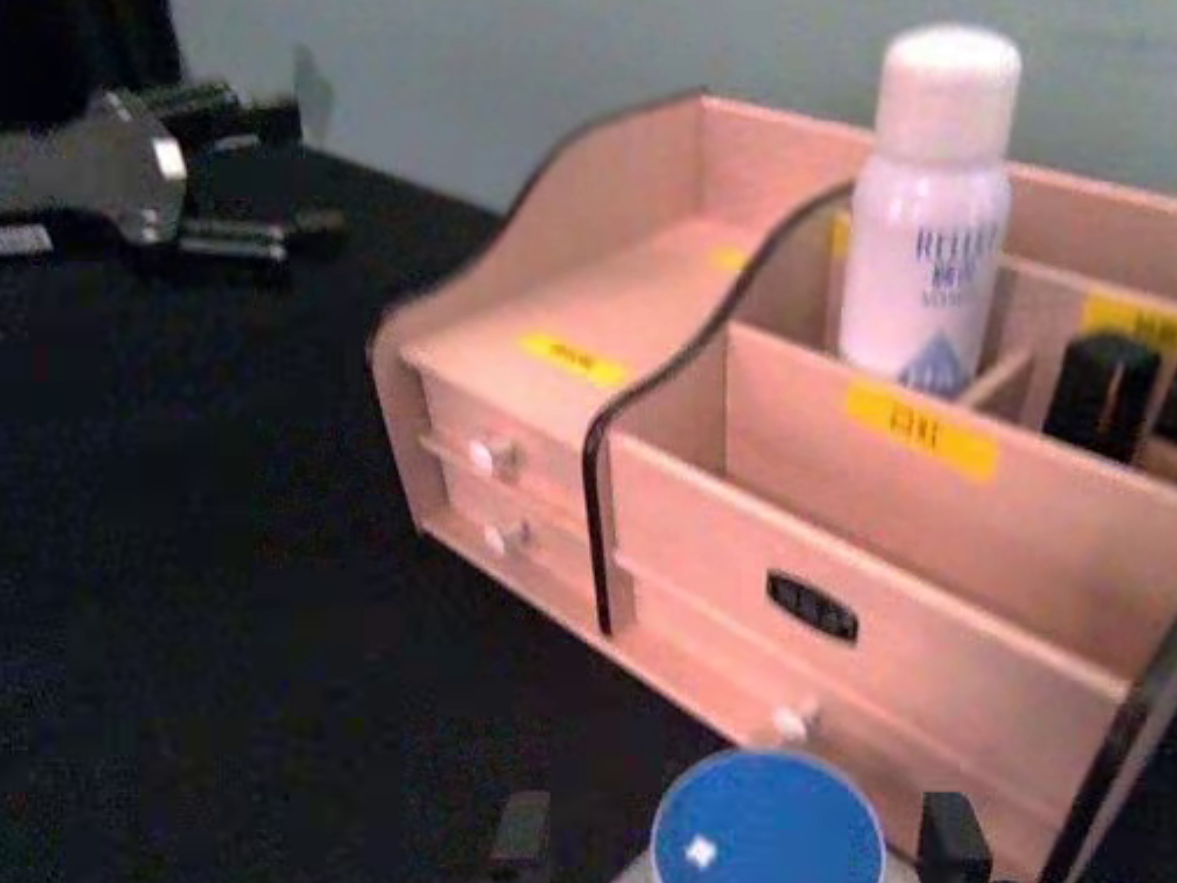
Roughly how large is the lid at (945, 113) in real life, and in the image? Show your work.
Physical span ≈ 3.3 cm
Edges: (939, 161), (957, 27)
Span in pixels = √((957 - 939)² + (161 - 27)²) = 135 px
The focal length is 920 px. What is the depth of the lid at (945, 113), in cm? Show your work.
Depth = focal length × physical span / span in pixels = 920 × 3.3 / 135 = 22.5 cm
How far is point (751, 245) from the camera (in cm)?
41.0
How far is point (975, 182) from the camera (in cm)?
24.3
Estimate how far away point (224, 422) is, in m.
0.453
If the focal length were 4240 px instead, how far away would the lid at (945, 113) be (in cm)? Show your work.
Depth = focal length × physical span / span in pixels = 4240 × 3.3 / 135 = 103.6 cm
